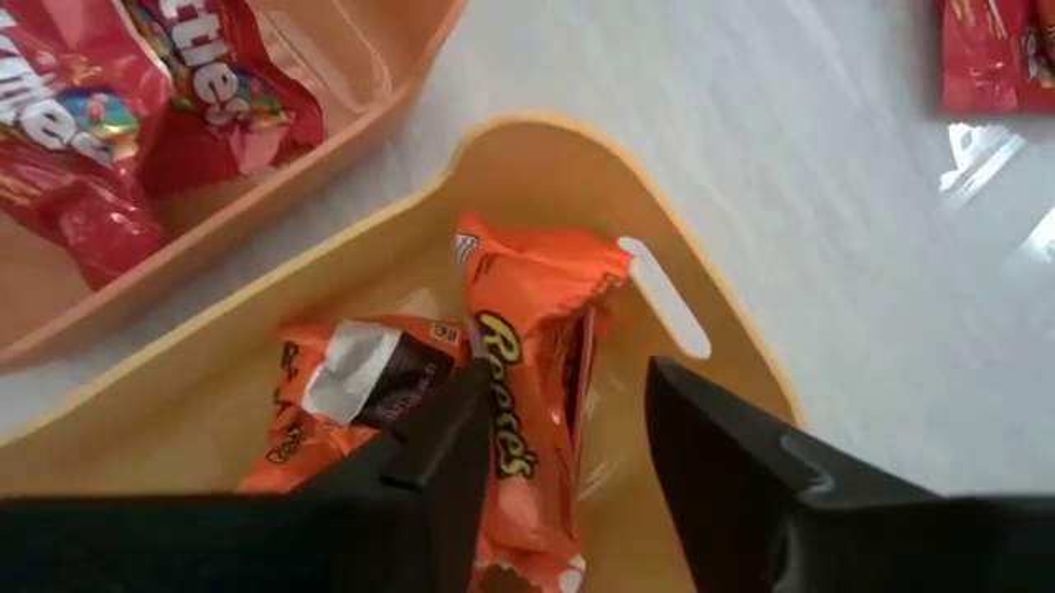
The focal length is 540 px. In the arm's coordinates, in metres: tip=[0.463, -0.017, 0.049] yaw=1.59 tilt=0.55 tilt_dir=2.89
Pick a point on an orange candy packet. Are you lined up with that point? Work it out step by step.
Orange candy packet: pixel (526, 356)
Spot straight below the gripper: (534, 388)
Gap right in the picture ≈ -0.012 m
Gap up in the picture ≈ 0.005 m
Picture right, in the arm's axes = (cos(yaw), sin(yaw)) = (cos(1.59), sin(1.59)) = (-0.019, 1.000)
Picture up, in the arm's axes = (-sin(yaw), cos(yaw)) = (-1.000, -0.019)
Move = gap right × picture right + gap up × picture up = -0.012 × (-0.019, 1.000) + 0.005 × (-1.000, -0.019) = (-0.005, -0.012) m
Target = tip + move = (0.463, -0.017) + (-0.005, -0.012) = (0.458, -0.029) m
Length of the move = √((-0.005)² + (-0.012)²) = 0.013 m
Lined up (within 0.02 m)? 0.013 < 0.02, so yes
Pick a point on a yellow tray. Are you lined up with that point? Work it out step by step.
Yellow tray: pixel (544, 134)
Spot straight below the gripper: (534, 388)
Gap right in the picture ≈ -0.008 m
Gap up in the picture ≈ 0.050 m
Picture right, in the arm's axes = (cos(yaw), sin(yaw)) = (cos(1.59), sin(1.59)) = (-0.019, 1.000)
Picture up, in the arm's axes = (-sin(yaw), cos(yaw)) = (-1.000, -0.019)
Move = gap right × picture right + gap up × picture up = -0.008 × (-0.019, 1.000) + 0.050 × (-1.000, -0.019) = (-0.050, -0.009) m
Target = tip + move = (0.463, -0.017) + (-0.050, -0.009) = (0.413, -0.026) m
Length of the move = √((-0.050)² + (-0.009)²) = 0.051 m
Lined up (within 0.02 m)? 0.051 ≥ 0.02, so no
